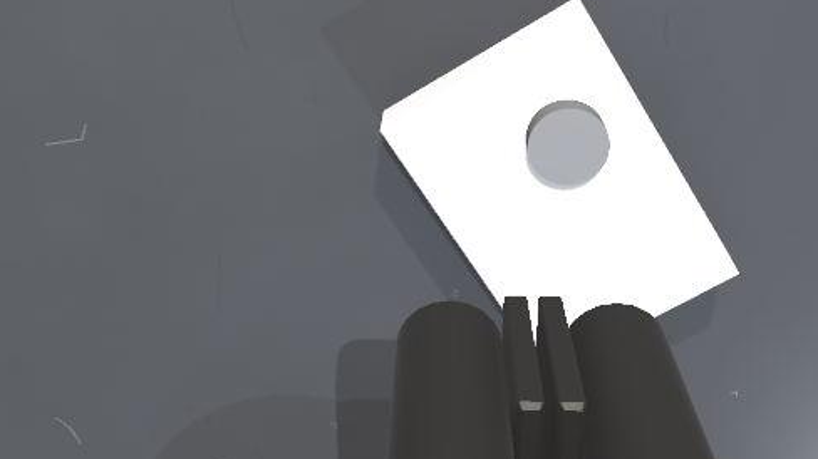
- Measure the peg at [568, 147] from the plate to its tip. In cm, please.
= 0.7
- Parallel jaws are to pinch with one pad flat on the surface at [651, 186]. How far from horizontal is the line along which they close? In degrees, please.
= 90
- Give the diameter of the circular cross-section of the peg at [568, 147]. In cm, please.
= 2.0
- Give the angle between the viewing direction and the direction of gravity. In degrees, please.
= 26
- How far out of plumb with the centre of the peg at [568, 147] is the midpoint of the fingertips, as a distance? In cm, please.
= 3.5
